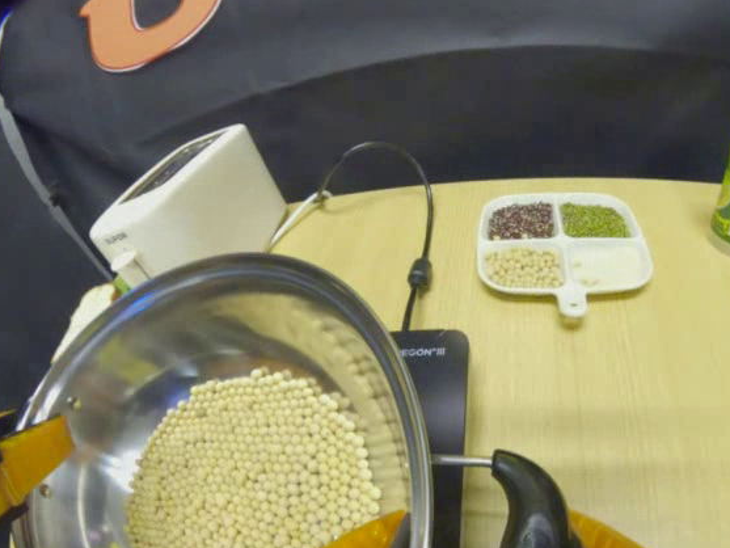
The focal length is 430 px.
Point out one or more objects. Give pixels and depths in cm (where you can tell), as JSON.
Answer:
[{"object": "black induction cooktop", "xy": [437, 395], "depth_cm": 22.5}, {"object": "pot", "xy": [155, 355], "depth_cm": 24.9}, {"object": "cable", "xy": [421, 277]}]

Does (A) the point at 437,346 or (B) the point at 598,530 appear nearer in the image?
(B) the point at 598,530

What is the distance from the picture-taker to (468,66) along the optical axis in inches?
18.79

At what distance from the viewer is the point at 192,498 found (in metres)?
0.193

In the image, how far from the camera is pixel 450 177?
1.934 feet

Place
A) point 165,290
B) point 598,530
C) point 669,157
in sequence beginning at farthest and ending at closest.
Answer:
point 669,157, point 165,290, point 598,530

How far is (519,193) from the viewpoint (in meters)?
0.460

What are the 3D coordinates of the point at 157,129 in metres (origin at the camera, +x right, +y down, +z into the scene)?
(-0.349, -0.277, 0.587)

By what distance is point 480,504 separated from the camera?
0.633 feet

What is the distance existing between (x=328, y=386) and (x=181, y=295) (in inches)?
4.32

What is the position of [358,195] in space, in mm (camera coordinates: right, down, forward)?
(-12, -118, 554)

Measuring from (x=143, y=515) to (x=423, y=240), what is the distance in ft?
1.219

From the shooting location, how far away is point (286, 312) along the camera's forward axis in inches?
8.65

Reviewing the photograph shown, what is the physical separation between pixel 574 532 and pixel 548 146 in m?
0.559

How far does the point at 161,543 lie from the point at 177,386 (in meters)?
0.114

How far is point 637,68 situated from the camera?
0.413m

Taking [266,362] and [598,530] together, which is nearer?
[598,530]

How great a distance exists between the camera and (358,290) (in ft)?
1.305
